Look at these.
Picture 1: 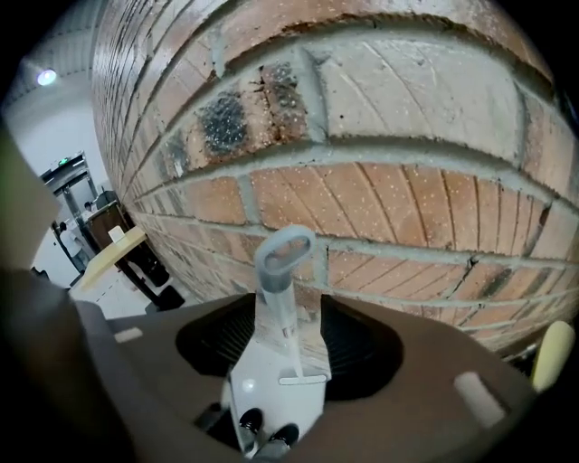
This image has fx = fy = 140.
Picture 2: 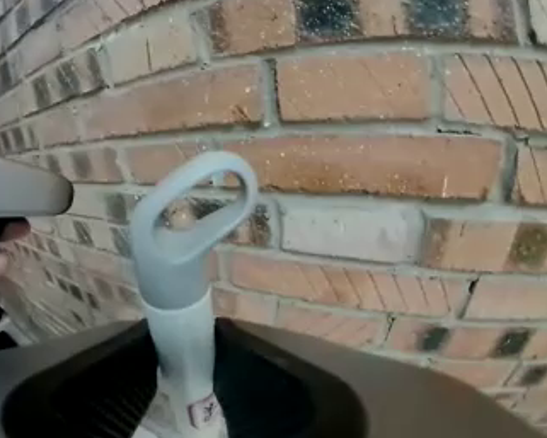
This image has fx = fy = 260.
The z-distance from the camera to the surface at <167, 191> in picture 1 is 7 in.
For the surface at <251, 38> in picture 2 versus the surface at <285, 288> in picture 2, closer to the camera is the surface at <251, 38> in picture 2.
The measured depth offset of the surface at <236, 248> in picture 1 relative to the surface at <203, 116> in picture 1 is 3 in.
